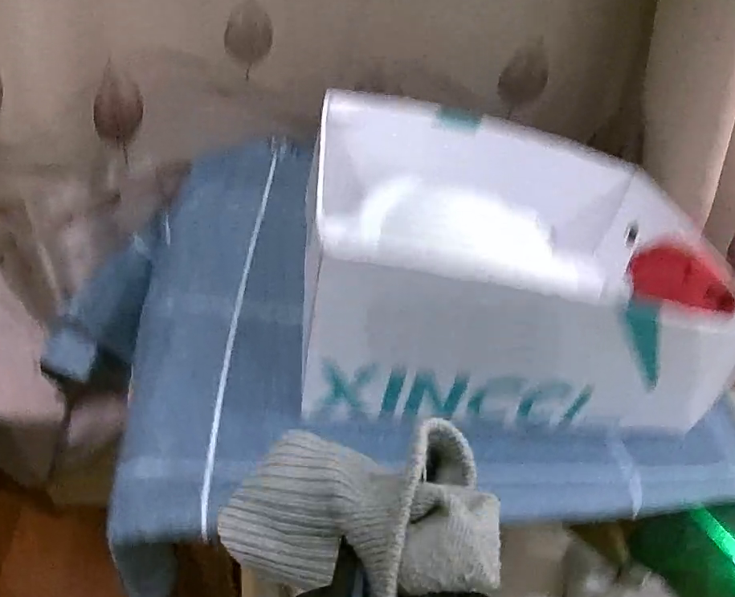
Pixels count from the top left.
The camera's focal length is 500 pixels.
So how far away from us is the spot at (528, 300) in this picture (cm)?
22.2
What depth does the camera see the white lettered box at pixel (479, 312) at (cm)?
22.8
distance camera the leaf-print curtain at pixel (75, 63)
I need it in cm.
39.9
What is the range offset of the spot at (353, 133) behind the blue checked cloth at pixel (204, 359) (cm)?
10.4
